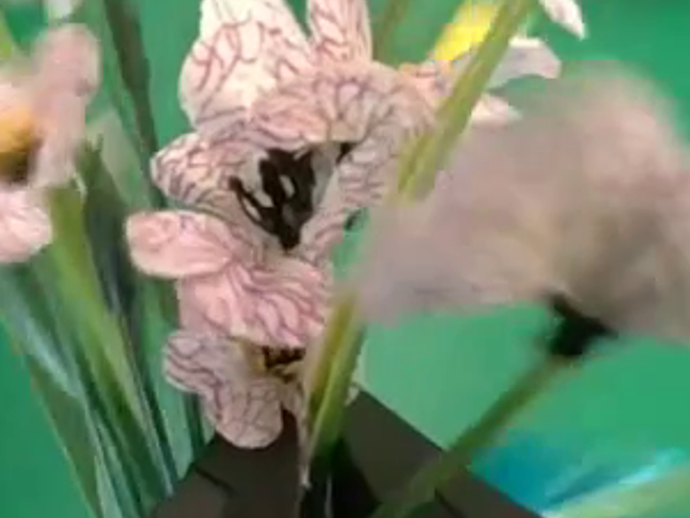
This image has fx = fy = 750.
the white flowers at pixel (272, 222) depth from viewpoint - 105 millimeters
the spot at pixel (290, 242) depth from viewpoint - 105 millimeters
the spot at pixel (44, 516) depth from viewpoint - 355 millimeters
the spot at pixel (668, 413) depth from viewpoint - 435 millimeters
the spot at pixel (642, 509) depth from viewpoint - 408 millimeters
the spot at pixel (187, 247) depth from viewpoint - 101 millimeters
